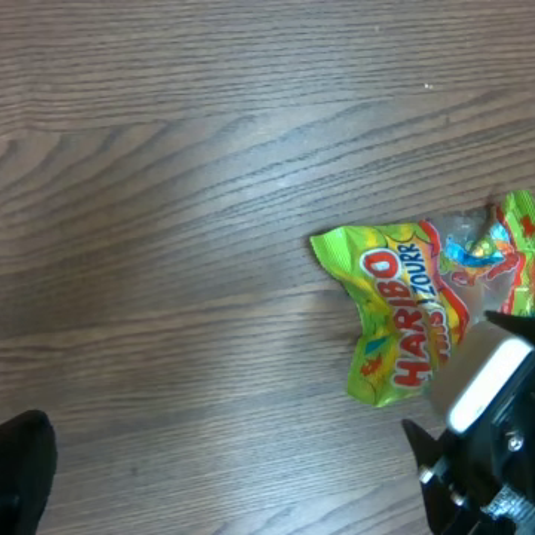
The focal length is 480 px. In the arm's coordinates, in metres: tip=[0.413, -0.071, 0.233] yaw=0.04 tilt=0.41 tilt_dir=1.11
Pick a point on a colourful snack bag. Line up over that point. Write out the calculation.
Colourful snack bag: pixel (437, 269)
Spot straight below the gripper: (230, 283)
Gap right in the picture: about 0.132 m
Gap up in the picture: about 0.012 m
Picture right, in the arm's axes = (cos(yaw), sin(yaw)) = (cos(0.04), sin(0.04)) = (0.999, 0.040)
Picture up, in the arm's axes = (-sin(yaw), cos(yaw)) = (-0.040, 0.999)
Move = gap right * picture right + gap up * picture up = 0.132 * (0.999, 0.040) + 0.012 * (-0.040, 0.999) = (0.131, 0.017) m
New position = tip + move = (0.413, -0.071) + (0.131, 0.017) = (0.544, -0.054) m
Length of the move = sqrt(0.131^2 + 0.017^2) = 0.132 m
Lined up already (within 0.02 m)? 0.132 >= 0.02, so no
